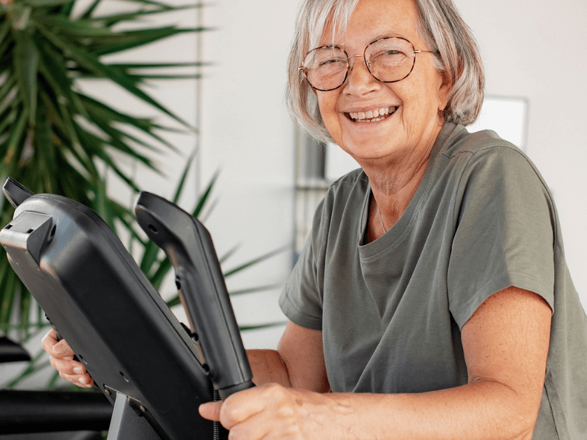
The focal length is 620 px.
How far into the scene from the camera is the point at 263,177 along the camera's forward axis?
2981 millimetres

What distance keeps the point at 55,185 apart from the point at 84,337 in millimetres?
1646

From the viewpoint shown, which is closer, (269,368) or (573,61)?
(269,368)

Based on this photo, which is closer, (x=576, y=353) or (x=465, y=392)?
(x=465, y=392)

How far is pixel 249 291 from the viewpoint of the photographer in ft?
7.44

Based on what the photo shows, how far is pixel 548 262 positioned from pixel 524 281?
7 centimetres

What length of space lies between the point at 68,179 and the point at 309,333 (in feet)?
4.38

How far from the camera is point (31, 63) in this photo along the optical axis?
2.12 m

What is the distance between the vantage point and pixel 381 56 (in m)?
1.06

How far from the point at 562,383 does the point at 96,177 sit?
1781mm

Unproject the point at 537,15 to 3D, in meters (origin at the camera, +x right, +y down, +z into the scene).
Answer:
(1.32, -1.10, 3.31)

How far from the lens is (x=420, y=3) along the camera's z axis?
1.05 m

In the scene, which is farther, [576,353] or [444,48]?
[444,48]

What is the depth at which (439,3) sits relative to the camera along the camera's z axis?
1066mm

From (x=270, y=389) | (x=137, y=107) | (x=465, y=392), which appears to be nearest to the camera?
(x=270, y=389)

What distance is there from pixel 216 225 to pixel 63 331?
2210 mm

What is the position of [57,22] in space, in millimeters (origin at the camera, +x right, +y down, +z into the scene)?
(-841, -704, 2216)

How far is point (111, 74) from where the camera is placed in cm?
219

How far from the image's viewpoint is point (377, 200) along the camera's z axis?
1.19 metres

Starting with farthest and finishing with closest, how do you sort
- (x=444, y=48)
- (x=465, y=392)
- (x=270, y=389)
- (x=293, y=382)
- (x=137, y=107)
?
(x=137, y=107), (x=293, y=382), (x=444, y=48), (x=465, y=392), (x=270, y=389)

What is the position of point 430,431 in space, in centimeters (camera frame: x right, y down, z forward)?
(15, 23, 68)

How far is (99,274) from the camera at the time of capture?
0.59 meters

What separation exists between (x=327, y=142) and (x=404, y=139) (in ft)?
1.22
